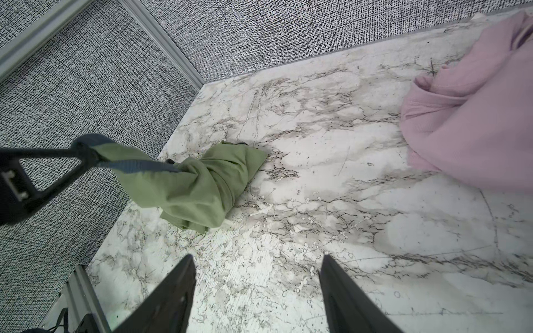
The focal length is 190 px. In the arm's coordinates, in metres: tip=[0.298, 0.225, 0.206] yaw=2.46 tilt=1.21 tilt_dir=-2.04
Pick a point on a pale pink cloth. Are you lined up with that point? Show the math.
Pale pink cloth: at (467, 120)
Spot straight below the gripper: (336, 298)
Error right in the image ≈ 0.176 m
Error up in the image ≈ 0.124 m
Image right, in the arm's axes = (cos(yaw), sin(yaw)) = (cos(2.46), sin(2.46)) = (-0.777, 0.630)
Image up, in the arm's axes = (-sin(yaw), cos(yaw)) = (-0.630, -0.777)
Move = error right × image right + error up × image up = 0.176 × (-0.777, 0.630) + 0.124 × (-0.630, -0.777) = (-0.215, 0.015) m
Goal = tip + move = (0.298, 0.225) + (-0.215, 0.015) = (0.083, 0.240) m
Distance to move = √((-0.215)² + 0.015²) = 0.216 m
Lined up (within 0.02 m)? 0.216 ≥ 0.02, so no
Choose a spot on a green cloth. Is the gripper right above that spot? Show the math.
Green cloth: at (195, 194)
Spot straight below the gripper: (336, 298)
Error right in the image ≈ -0.159 m
Error up in the image ≈ 0.125 m
Image right, in the arm's axes = (cos(yaw), sin(yaw)) = (cos(2.46), sin(2.46)) = (-0.777, 0.630)
Image up, in the arm's axes = (-sin(yaw), cos(yaw)) = (-0.630, -0.777)
Move = error right × image right + error up × image up = -0.159 × (-0.777, 0.630) + 0.125 × (-0.630, -0.777) = (0.045, -0.197) m
Goal = tip + move = (0.298, 0.225) + (0.045, -0.197) = (0.343, 0.028) m
Distance to move = √(0.045² + (-0.197)²) = 0.202 m
Lined up (within 0.02 m)? 0.202 ≥ 0.02, so no
